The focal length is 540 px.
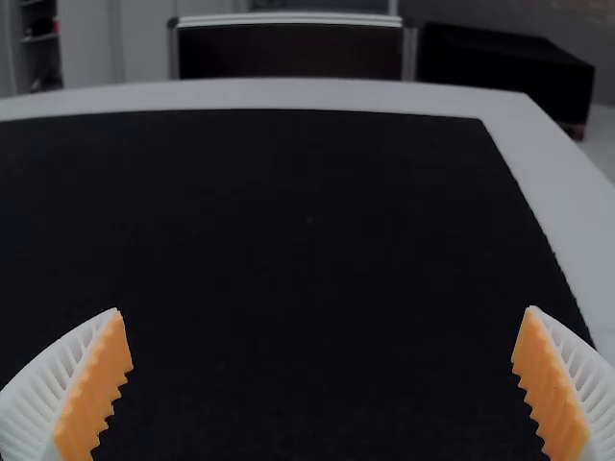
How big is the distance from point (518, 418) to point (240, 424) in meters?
0.183

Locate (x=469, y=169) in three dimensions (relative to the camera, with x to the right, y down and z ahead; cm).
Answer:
(19.8, -9.1, 65.1)

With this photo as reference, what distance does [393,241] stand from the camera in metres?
0.504

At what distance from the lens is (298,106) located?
884 mm

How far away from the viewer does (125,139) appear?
2.429ft

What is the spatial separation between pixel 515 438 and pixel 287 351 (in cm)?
17.5

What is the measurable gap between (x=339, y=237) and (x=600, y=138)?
10.538ft

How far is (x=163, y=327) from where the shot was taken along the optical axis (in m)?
0.393

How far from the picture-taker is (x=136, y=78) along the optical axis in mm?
3564

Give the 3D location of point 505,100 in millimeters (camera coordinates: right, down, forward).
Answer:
(388, -284, 981)

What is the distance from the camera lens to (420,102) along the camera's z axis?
3.034 ft

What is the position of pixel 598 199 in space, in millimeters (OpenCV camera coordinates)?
(377, -55, 609)

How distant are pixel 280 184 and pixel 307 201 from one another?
0.170 feet

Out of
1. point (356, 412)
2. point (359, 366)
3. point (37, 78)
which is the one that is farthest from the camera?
point (37, 78)

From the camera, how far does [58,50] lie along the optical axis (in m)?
3.724

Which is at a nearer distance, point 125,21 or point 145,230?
point 145,230

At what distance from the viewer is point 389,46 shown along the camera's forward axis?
1501mm

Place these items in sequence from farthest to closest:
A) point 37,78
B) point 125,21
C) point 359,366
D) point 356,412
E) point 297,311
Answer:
point 37,78 > point 125,21 > point 297,311 > point 359,366 > point 356,412

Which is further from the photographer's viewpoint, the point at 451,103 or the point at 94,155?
the point at 451,103

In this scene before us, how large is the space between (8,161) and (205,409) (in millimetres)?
598

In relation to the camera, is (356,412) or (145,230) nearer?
(356,412)

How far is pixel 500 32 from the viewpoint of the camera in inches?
137.94

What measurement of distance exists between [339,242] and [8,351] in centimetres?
32.3
